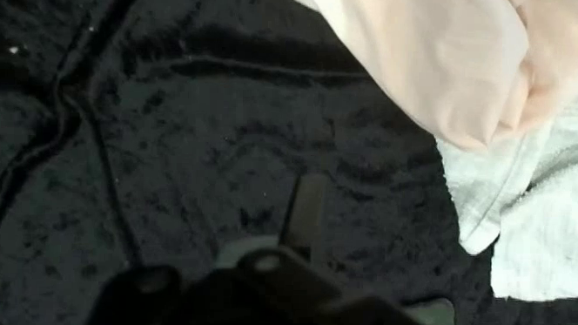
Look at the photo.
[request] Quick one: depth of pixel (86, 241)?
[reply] About 49.4cm.
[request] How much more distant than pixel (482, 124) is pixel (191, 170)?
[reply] About 10.2cm.
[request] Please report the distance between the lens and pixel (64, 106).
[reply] About 45.4cm.
